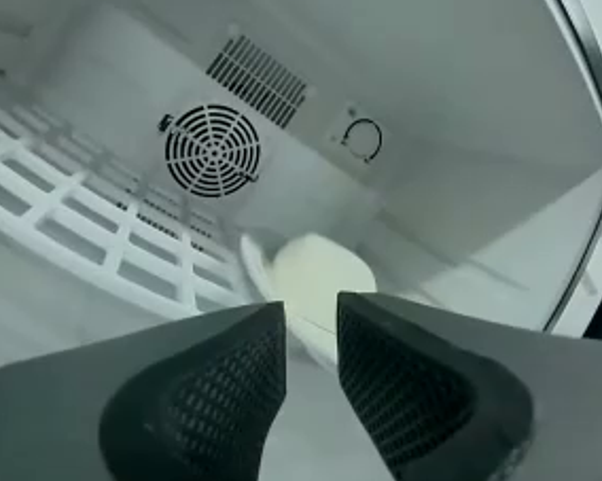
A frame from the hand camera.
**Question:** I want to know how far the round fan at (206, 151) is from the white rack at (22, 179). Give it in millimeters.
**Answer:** 153 mm.

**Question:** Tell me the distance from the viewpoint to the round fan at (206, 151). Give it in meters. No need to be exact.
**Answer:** 0.25 m.

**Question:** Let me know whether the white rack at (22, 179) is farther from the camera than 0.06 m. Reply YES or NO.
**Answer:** YES.

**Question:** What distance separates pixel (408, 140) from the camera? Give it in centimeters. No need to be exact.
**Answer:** 30 cm.

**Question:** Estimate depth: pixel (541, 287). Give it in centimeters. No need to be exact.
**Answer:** 18 cm.

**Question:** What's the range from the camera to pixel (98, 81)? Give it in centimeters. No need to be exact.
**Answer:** 20 cm.

